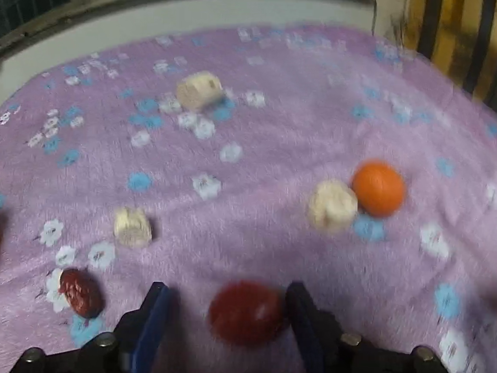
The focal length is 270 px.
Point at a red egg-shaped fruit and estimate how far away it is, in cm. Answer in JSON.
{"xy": [245, 315], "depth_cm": 9.7}
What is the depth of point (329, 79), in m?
0.257
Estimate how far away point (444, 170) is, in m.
0.164
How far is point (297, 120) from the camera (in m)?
0.211
